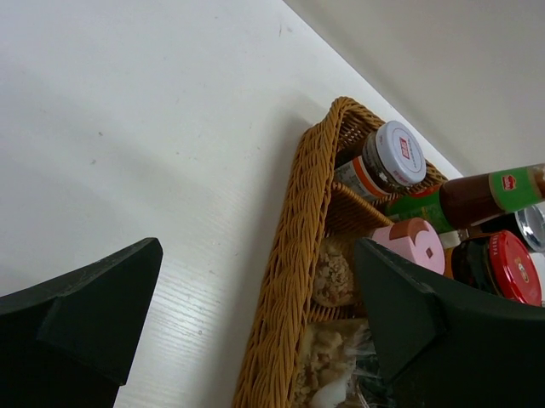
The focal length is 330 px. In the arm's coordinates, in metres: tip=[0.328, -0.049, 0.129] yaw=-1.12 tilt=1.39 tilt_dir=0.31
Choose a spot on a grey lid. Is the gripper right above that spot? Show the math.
Grey lid: pixel (530, 218)
Going straight down, the gripper lands at: (161, 291)
Gap right in the picture ≈ 0.309 m
Gap up in the picture ≈ 0.083 m
Picture right, in the arm's axes = (cos(yaw), sin(yaw)) = (cos(-1.12), sin(-1.12)) = (0.436, -0.900)
Picture up, in the arm's axes = (-sin(yaw), cos(yaw)) = (0.900, 0.436)
Move = gap right × picture right + gap up × picture up = 0.309 × (0.436, -0.900) + 0.083 × (0.900, 0.436) = (0.209, -0.242) m
Goal = tip + move = (0.328, -0.049) + (0.209, -0.242) = (0.537, -0.291) m
Distance to move = √(0.209² + (-0.242)²) = 0.320 m
Lined up (within 0.02 m)? 0.320 ≥ 0.02, so no
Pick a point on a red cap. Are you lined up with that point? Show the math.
Red cap: pixel (513, 267)
Going straight down, the gripper lands at: (161, 291)
Gap right in the picture ≈ 0.219 m
Gap up in the picture ≈ 0.018 m
Picture right, in the arm's axes = (cos(yaw), sin(yaw)) = (cos(-1.12), sin(-1.12)) = (0.436, -0.900)
Picture up, in the arm's axes = (-sin(yaw), cos(yaw)) = (0.900, 0.436)
Move = gap right × picture right + gap up × picture up = 0.219 × (0.436, -0.900) + 0.018 × (0.900, 0.436) = (0.112, -0.189) m
Goal = tip + move = (0.328, -0.049) + (0.112, -0.189) = (0.440, -0.238) m
Distance to move = √(0.112² + (-0.189)²) = 0.220 m
Lined up (within 0.02 m)? 0.220 ≥ 0.02, so no
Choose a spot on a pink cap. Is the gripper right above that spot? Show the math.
Pink cap: pixel (411, 238)
Going straight down, the gripper lands at: (161, 291)
Gap right in the picture ≈ 0.128 m
Gap up in the picture ≈ 0.031 m
Picture right, in the arm's axes = (cos(yaw), sin(yaw)) = (cos(-1.12), sin(-1.12)) = (0.436, -0.900)
Picture up, in the arm's axes = (-sin(yaw), cos(yaw)) = (0.900, 0.436)
Move = gap right × picture right + gap up × picture up = 0.128 × (0.436, -0.900) + 0.031 × (0.900, 0.436) = (0.084, -0.102) m
Goal = tip + move = (0.328, -0.049) + (0.084, -0.102) = (0.412, -0.151) m
Distance to move = √(0.084² + (-0.102)²) = 0.132 m
Lined up (within 0.02 m)? 0.132 ≥ 0.02, so no
